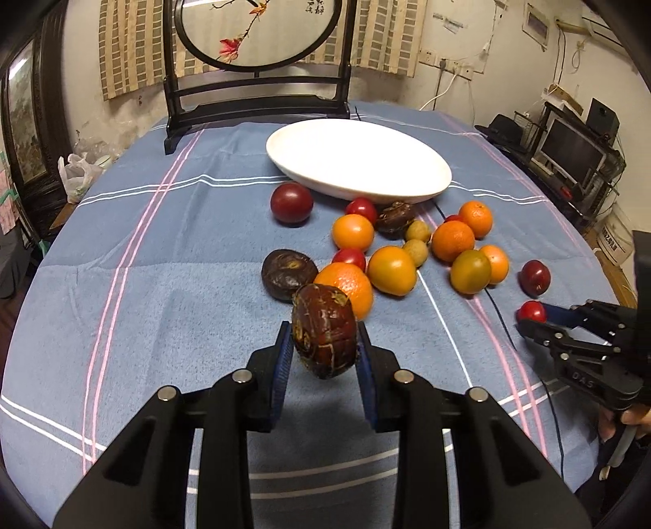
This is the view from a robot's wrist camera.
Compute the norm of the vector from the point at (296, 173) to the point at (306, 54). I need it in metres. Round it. 0.32m.
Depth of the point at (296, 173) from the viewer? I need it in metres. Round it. 0.25m.
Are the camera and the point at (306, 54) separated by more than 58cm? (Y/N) N.
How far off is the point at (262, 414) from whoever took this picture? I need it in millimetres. 64mm.
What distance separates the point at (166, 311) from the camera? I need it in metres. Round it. 0.17m.
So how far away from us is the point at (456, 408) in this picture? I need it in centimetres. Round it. 6cm.
